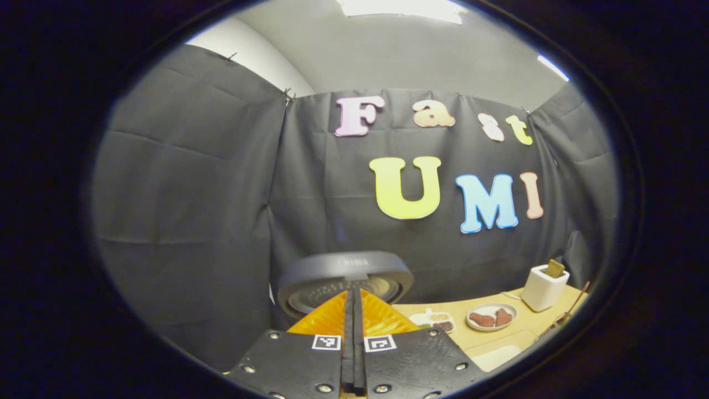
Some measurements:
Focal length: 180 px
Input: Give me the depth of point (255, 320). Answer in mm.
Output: I'd estimate 579 mm.
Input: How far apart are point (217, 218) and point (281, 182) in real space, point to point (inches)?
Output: Estimated: 16.3 in.
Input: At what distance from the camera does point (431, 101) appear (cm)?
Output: Close to 91.1 cm.
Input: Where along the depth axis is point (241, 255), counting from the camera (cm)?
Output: Looks like 65.3 cm.
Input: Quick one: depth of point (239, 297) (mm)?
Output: It's roughly 563 mm from the lens.
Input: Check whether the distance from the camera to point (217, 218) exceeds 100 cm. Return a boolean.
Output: False
